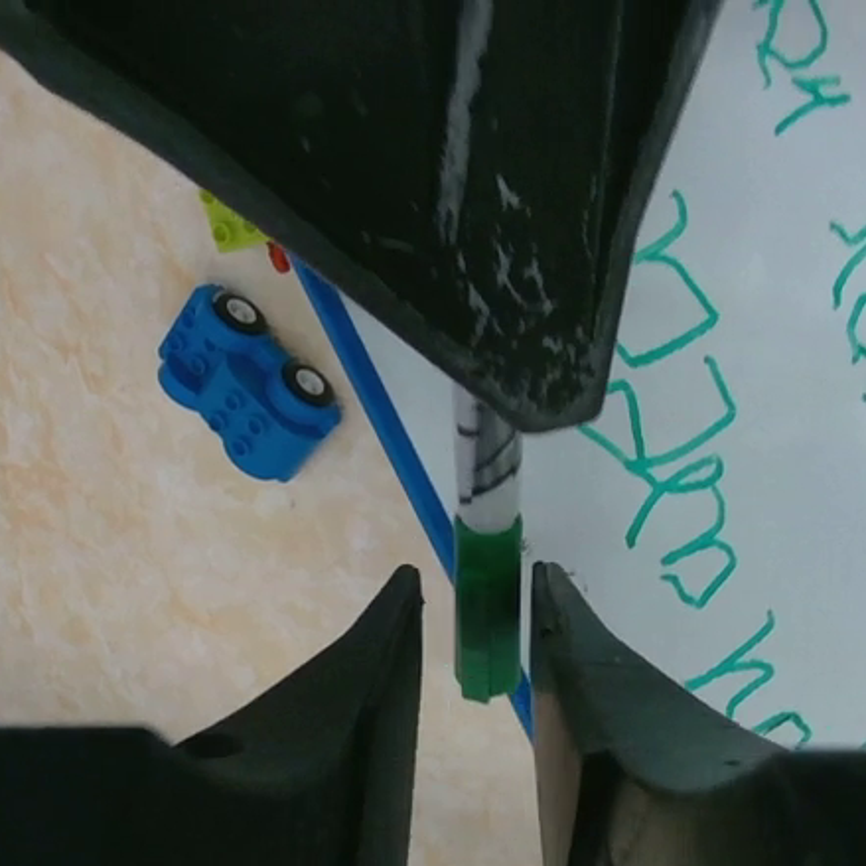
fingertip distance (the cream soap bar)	cream soap bar not visible
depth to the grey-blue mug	can't see any grey-blue mug
